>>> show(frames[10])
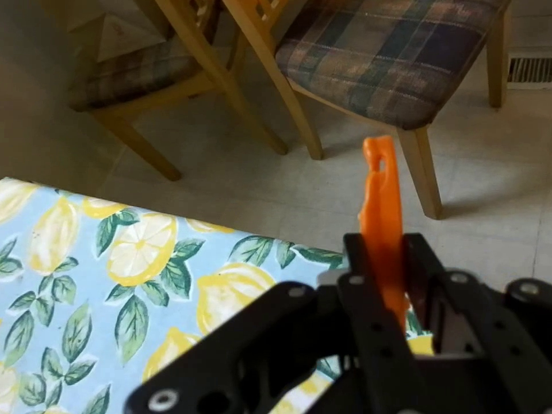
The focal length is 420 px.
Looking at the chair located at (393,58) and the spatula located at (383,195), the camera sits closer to the spatula.
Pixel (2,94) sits 1323 millimeters from the camera.
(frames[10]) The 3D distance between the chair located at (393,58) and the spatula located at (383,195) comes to 708 millimeters.
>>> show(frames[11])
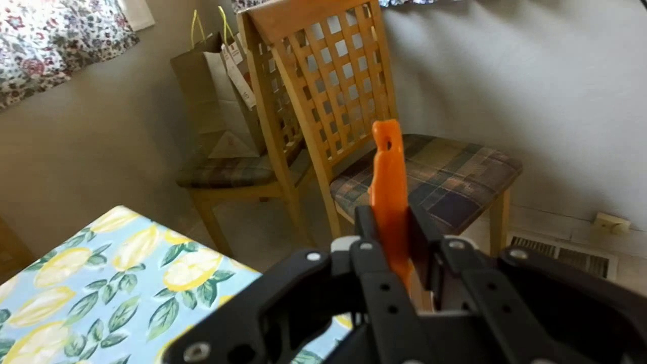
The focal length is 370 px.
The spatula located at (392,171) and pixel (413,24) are 1197 millimeters apart.
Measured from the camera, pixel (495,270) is 104 millimeters away.
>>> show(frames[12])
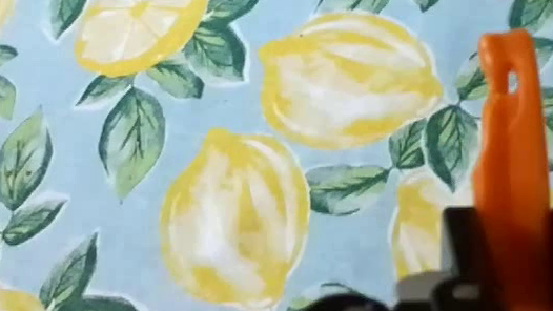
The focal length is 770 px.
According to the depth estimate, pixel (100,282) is 339 millimeters from the camera.
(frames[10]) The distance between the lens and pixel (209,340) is 101 millimeters.
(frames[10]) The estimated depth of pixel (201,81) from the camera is 1117 millimeters.
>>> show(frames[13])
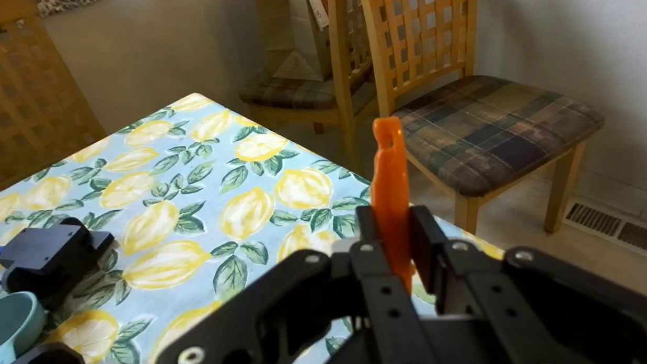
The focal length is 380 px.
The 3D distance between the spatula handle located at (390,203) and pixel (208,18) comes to 1599 millimeters.
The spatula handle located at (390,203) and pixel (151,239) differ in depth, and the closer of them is the spatula handle located at (390,203).
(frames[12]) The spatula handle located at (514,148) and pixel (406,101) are 159 millimeters apart.
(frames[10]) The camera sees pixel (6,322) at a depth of 444 millimeters.
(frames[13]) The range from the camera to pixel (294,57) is 1359 millimeters.
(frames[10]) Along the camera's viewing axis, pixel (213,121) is 1601 millimeters out.
